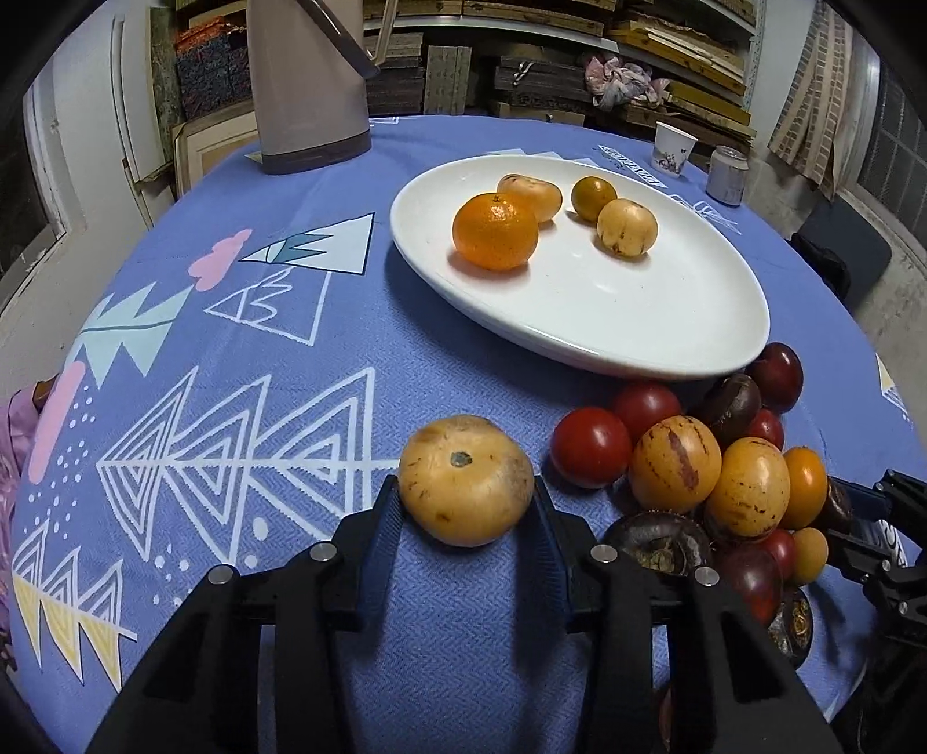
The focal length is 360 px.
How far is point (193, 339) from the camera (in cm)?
17.1
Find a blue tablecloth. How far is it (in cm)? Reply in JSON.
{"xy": [290, 192], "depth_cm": 29.9}
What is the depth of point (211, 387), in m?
0.151
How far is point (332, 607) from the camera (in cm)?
6.1
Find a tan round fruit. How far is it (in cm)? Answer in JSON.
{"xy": [465, 480], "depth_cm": 10.0}
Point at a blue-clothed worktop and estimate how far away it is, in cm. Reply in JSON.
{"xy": [348, 372], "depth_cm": 16.1}
